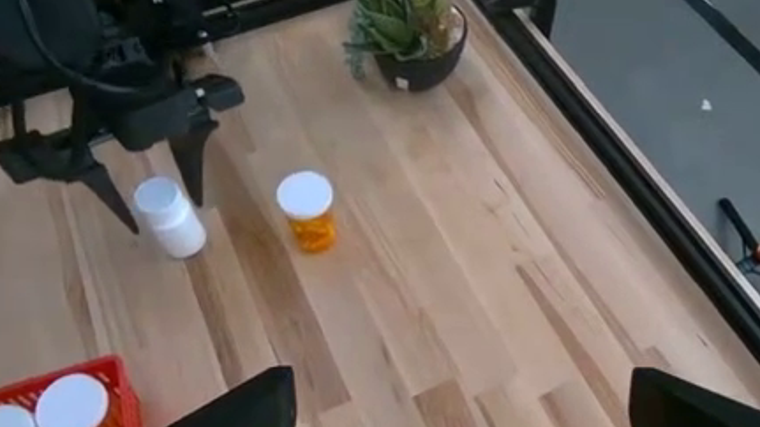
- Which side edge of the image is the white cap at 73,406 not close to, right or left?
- right
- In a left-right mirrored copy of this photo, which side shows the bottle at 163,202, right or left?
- right
